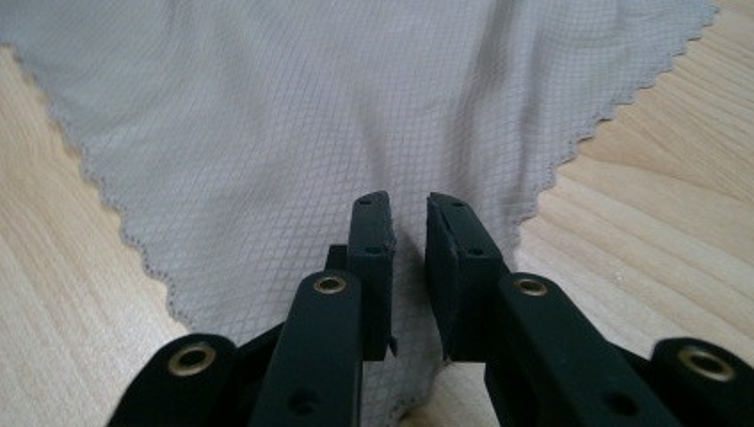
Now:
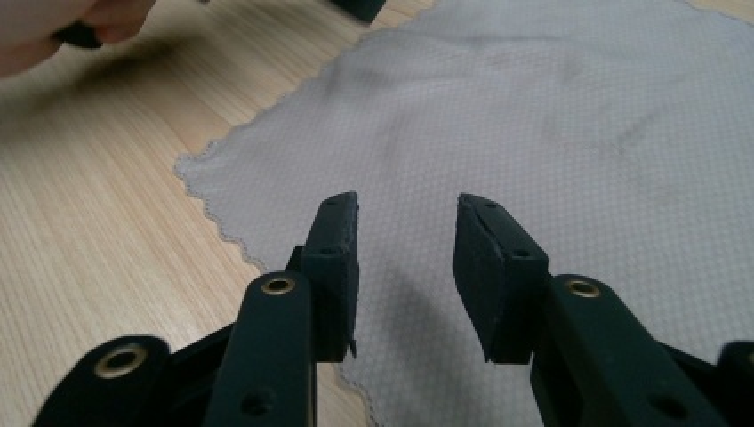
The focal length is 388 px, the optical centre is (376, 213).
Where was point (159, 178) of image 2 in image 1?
out of view
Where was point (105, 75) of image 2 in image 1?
out of view
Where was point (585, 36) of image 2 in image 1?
out of view
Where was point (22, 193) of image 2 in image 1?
out of view
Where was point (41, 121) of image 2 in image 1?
out of view
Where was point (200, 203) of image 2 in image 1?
out of view
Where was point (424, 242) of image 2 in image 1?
[183, 65]
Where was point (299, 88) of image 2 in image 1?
out of view
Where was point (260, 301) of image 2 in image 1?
on the gripper
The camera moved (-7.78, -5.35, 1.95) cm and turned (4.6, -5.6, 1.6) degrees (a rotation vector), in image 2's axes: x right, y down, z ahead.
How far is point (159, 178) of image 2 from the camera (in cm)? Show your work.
Same point in image 1: out of view, so can't triangulate
Depth ≈ 16.5 cm
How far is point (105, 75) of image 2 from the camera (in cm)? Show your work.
Same point in image 1: out of view, so can't triangulate
Depth ≈ 20.7 cm
